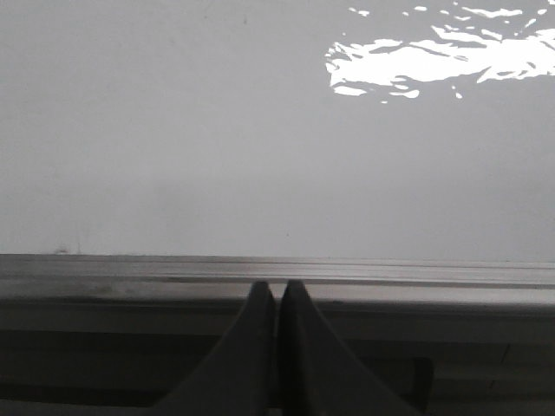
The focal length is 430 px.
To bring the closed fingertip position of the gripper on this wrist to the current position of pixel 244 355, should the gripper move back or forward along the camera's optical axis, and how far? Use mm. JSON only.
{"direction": "back", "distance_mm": 39}

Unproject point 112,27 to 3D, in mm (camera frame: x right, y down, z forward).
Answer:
(-79, -78, 206)

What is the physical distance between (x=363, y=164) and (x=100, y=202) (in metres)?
0.120

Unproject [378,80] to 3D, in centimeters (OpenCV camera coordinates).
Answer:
(4.5, -5.0, 19.3)

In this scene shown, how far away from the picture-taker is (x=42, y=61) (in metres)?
0.206

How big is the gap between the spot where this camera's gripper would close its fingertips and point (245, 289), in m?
0.060

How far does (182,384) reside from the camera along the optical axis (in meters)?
0.068

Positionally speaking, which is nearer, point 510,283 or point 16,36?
point 510,283

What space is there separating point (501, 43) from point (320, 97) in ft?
0.272

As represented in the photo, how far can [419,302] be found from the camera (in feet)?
0.565

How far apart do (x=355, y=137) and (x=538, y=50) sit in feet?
0.290

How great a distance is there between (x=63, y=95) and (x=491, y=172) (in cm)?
19.6

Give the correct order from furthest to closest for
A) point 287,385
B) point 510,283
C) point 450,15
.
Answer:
point 450,15 → point 510,283 → point 287,385

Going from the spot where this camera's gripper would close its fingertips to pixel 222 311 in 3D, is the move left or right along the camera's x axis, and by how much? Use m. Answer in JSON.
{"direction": "left", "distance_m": 0.022}

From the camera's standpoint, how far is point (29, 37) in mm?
208

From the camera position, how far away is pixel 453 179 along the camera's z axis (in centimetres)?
18.4

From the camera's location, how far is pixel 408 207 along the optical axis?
184mm

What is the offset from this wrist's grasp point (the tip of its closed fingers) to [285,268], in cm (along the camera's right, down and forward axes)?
(0.4, 0.0, 6.7)

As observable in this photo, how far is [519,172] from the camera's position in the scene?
18.2 cm

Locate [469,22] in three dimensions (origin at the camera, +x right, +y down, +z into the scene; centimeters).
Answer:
(8.6, -7.5, 19.3)

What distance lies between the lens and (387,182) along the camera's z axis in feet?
0.610

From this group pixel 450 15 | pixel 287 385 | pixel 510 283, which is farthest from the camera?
pixel 450 15

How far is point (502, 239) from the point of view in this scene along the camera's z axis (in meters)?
0.179

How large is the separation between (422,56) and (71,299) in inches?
7.20

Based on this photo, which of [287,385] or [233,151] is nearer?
[287,385]

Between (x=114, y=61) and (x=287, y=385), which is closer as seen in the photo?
(x=287, y=385)

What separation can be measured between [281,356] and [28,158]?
0.160 meters
